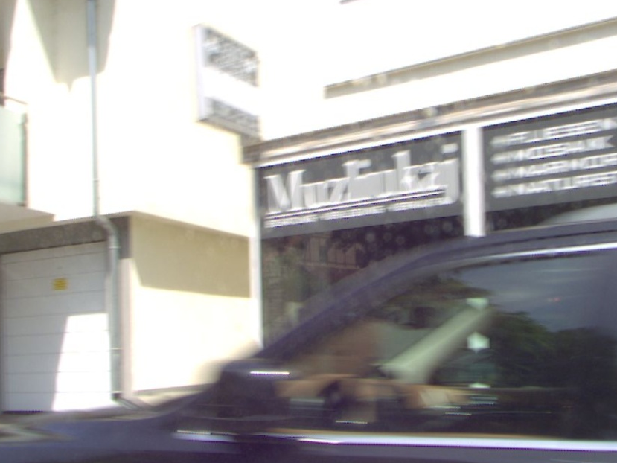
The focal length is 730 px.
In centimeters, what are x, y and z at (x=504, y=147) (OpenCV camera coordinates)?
(160, -65, 607)

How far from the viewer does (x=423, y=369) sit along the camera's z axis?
3201 millimetres

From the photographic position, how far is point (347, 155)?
6.82 metres

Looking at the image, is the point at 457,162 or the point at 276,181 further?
the point at 276,181

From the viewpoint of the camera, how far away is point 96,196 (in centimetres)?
923

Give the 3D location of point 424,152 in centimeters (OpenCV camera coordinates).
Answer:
(101, -64, 642)

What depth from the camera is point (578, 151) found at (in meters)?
5.78

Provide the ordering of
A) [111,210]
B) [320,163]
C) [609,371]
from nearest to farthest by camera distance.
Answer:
[609,371]
[320,163]
[111,210]

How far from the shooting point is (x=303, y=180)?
698cm

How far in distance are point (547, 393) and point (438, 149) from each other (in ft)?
11.7

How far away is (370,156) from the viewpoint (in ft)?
21.8

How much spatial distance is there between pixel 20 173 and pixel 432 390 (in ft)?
24.0

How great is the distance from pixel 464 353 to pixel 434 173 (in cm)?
336

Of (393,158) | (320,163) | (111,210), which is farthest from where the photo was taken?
(111,210)

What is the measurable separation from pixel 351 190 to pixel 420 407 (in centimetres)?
398

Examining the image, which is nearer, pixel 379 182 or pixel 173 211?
pixel 379 182

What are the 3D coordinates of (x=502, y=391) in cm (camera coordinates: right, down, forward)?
(84, 66, 308)

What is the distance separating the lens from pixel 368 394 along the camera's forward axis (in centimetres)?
247

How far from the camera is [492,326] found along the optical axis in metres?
3.10

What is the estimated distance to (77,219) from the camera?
9.59 metres

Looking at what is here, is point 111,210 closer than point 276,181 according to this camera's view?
No

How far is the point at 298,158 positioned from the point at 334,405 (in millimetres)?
4876

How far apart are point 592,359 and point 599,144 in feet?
14.9
